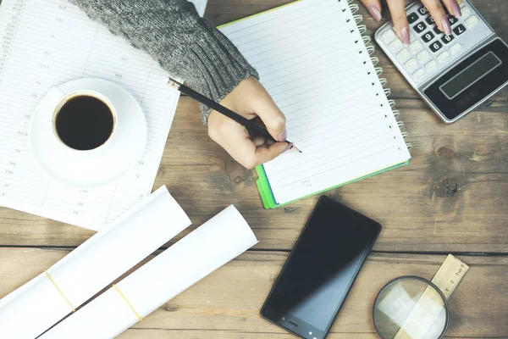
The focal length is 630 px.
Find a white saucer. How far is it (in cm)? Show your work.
Location: (96, 158)
Edges: (31, 148), (146, 127)
Span in pixels = √((146 − 31)² + (148 − 127)²) = 117 px
True span ≈ 12.0 cm
Distance = focal length × true span / span in pixels = 630 × 12.0 / 117 = 64.6 cm
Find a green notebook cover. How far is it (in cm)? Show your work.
Location: (269, 194)
Edges: (259, 192), (408, 163)
Span in pixels = √((408 − 259)² + (192 − 163)²) = 152 px
True span ≈ 16.6 cm
Distance = focal length × true span / span in pixels = 630 × 16.6 / 152 = 68.8 cm
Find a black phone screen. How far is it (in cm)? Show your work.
Location: (320, 269)
Edges: (288, 329), (352, 210)
Span in pixels = √((352 − 288)² + (329 − 210)²) = 135 px
True span ≈ 14.8 cm
Distance = focal length × true span / span in pixels = 630 × 14.8 / 135 = 69.1 cm
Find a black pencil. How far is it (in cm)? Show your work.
Location: (226, 112)
Edges: (167, 80), (300, 151)
Span in pixels = √((300 − 167)² + (151 − 80)²) = 151 px
True span ≈ 15.1 cm
Distance = focal length × true span / span in pixels = 630 × 15.1 / 151 = 63.0 cm
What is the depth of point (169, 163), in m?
0.692
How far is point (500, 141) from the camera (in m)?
0.707
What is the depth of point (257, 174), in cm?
69.6
